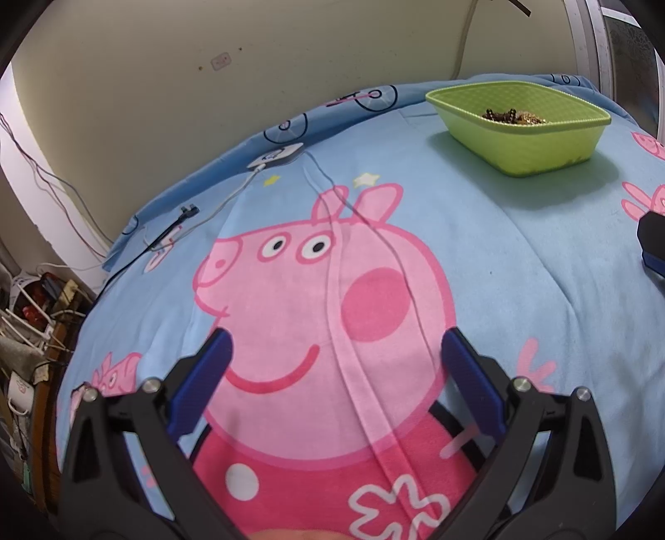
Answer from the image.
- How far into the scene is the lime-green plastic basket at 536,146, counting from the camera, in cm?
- approx. 13.3 cm
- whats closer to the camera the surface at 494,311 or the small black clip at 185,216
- the surface at 494,311
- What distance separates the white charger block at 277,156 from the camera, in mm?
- approx. 368 mm
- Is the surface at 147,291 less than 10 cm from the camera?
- no
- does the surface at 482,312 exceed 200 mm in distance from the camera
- no
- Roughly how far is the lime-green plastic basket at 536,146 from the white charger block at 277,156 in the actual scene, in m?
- approx. 0.346 m
